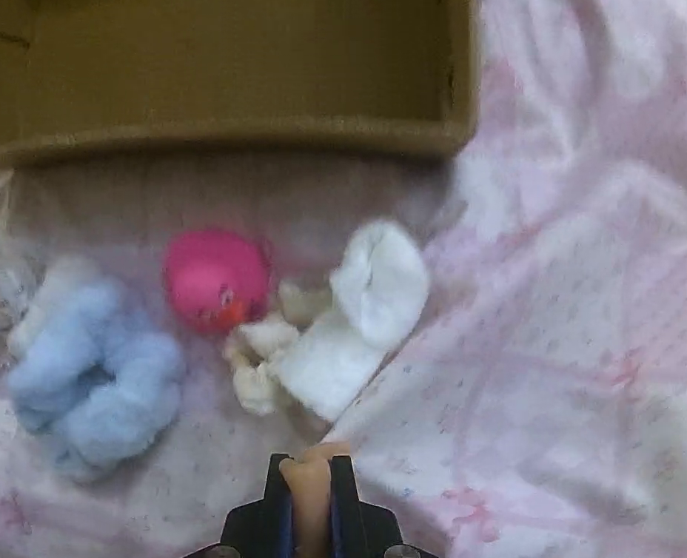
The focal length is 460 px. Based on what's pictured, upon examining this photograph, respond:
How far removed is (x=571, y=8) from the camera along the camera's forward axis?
10.29 inches

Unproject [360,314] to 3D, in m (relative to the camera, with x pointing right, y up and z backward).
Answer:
(0.007, -0.015, -0.189)

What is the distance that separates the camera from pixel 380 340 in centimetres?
19.1

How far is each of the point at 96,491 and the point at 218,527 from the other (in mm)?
74

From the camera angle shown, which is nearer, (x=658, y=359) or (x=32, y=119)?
(x=658, y=359)

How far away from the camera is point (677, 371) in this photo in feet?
0.596

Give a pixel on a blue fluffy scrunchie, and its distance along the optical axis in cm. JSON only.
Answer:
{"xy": [94, 361], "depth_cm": 19.3}

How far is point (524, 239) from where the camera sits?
0.212m

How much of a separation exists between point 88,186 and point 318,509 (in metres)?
0.255

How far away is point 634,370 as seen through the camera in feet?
0.632

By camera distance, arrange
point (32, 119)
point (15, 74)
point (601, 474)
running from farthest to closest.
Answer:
point (32, 119) → point (15, 74) → point (601, 474)

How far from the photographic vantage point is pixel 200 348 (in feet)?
0.748

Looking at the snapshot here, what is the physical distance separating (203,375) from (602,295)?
0.691 ft

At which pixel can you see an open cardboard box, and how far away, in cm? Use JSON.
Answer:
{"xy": [195, 132], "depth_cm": 18.1}

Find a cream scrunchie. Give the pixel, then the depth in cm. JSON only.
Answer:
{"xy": [260, 361], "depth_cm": 20.6}

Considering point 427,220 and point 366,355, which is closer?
point 366,355

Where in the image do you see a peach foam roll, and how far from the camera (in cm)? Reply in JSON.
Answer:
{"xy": [309, 509], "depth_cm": 9.7}

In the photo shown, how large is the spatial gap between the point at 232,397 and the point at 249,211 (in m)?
0.099

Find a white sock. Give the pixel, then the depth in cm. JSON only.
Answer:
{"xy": [374, 299], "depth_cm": 19.1}

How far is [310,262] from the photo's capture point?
0.762 feet

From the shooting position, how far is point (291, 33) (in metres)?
0.258

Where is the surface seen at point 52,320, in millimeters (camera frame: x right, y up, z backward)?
(-142, -16, -191)

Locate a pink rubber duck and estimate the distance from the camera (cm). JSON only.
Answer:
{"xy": [214, 280], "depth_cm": 20.2}
